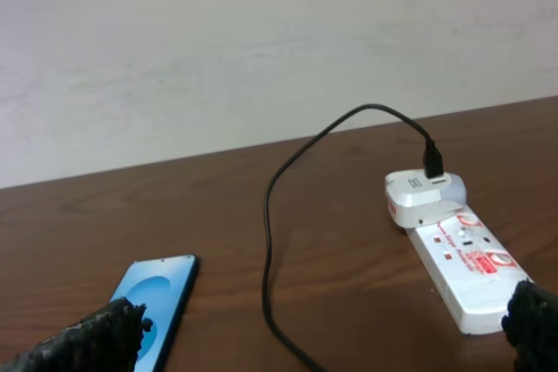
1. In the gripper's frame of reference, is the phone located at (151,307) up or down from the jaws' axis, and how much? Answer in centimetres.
Go 15.1 cm down.
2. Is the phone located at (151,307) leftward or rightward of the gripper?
It's left for the phone located at (151,307).
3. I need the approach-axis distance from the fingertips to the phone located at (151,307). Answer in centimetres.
17.4 cm or so.
